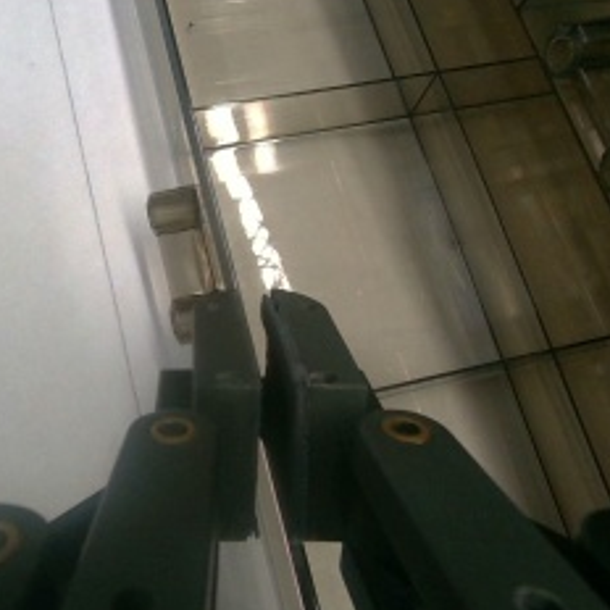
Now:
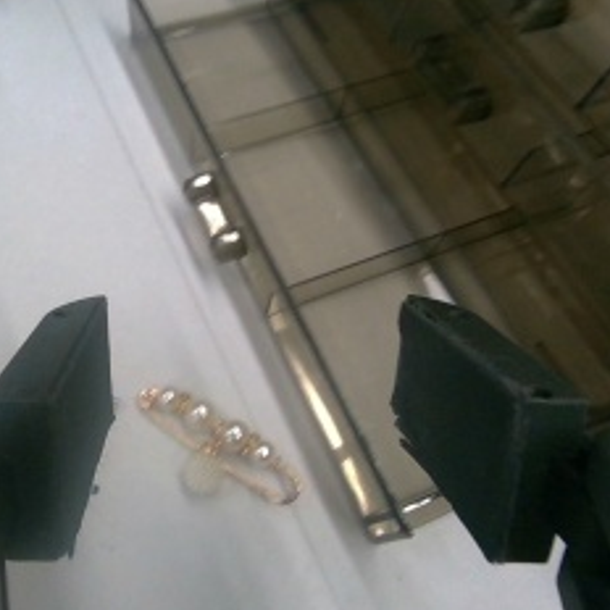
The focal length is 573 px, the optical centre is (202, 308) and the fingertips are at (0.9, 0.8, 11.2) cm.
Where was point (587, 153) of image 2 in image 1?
out of view
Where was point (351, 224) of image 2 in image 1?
[393, 291]
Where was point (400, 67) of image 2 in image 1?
[519, 53]
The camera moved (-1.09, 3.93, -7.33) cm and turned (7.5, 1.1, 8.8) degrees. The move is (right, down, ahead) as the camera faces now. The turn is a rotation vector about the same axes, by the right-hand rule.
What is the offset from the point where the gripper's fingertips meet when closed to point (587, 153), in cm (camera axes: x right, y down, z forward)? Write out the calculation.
Same point in image 1: out of view, so can't triangulate
Depth by eye ≈ 15.2 cm
Right of the camera = (x - centre x) * depth / focal length = (587 - 202) * 15.2 / 573 = 10.2 cm
Down from the camera = (y - centre y) * depth / focal length = (153 - 308) * 15.2 / 573 = -4.1 cm
Offset = (right, down, depth) - fingertips = (10.2, -4.1, 15.2) - (0.9, 0.8, 11.2) = (9.3, -4.9, 4.0) cm
If I closed now, would that point be between the fingertips? no
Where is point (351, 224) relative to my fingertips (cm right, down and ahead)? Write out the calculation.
Same point in image 1: (393, 291)
Lens distortion: small
With the camera's turn undone = (393, 291) rotated by (-7.5, -1.1, -8.8) degrees = (382, 338)
Parallax in y = 338 - 224 = 114 px
Pixels from centre = 338 - 308 = 30 px
Depth = (focal length * move down - pixels from centre * move ahead) / parallax = (573 * 3.93 - 30 * (-7.33)) / 114 = (2251.89 - (-219.9)) / 114 = 2471.79 / 114 = 21.7 cm
Right of the camera = (x - centre x) * depth / focal length = (351 - 202) * 21.7 / 573 = 5.6 cm
Down from the camera = (y - centre y) * depth / focal length = (224 - 308) * 21.7 / 573 = -3.2 cm
Offset = (right, down, depth) - fingertips = (5.6, -3.2, 21.7) - (0.9, 0.8, 11.2) = (4.7, -4.0, 10.5) cm
If I closed now, would that point be between the fingertips? no
